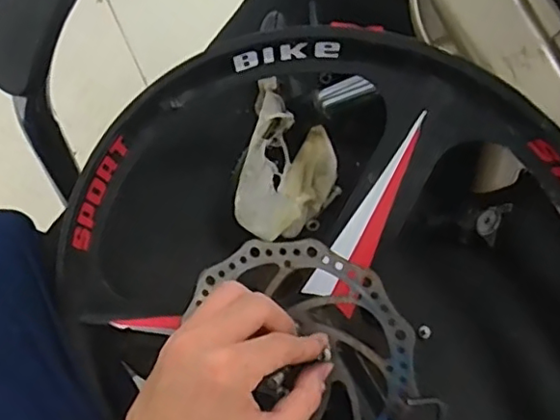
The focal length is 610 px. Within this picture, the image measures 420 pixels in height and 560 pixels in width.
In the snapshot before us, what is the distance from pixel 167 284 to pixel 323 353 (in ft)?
0.583

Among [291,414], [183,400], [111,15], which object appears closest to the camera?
[183,400]

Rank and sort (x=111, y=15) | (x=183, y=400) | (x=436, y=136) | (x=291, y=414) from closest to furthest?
(x=183, y=400), (x=291, y=414), (x=436, y=136), (x=111, y=15)

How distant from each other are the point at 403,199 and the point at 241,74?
140 millimetres

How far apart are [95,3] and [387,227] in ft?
3.112

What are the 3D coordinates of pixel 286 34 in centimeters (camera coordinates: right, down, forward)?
(0.4, -11.5, 39.8)

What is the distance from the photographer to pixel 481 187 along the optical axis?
0.463 m

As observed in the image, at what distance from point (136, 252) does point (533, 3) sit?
0.350 metres

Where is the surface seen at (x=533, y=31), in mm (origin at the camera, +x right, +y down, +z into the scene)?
(169, -119, 410)

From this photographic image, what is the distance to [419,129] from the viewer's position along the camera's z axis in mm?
387

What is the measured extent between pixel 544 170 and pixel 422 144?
0.241ft

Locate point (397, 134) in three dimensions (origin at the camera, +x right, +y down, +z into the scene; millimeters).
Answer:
(76, -49, 394)

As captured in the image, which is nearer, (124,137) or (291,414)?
(291,414)

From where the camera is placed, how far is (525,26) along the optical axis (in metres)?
0.410

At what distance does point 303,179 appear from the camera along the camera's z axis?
0.523 m

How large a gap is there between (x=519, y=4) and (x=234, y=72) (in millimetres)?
196

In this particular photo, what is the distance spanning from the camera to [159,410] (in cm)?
30.7

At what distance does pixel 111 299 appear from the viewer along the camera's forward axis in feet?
1.592

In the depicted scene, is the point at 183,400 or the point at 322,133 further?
the point at 322,133

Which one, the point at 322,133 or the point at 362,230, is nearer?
the point at 362,230

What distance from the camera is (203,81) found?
1.406 feet

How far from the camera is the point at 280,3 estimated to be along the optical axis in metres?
0.571

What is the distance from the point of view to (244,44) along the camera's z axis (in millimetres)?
411
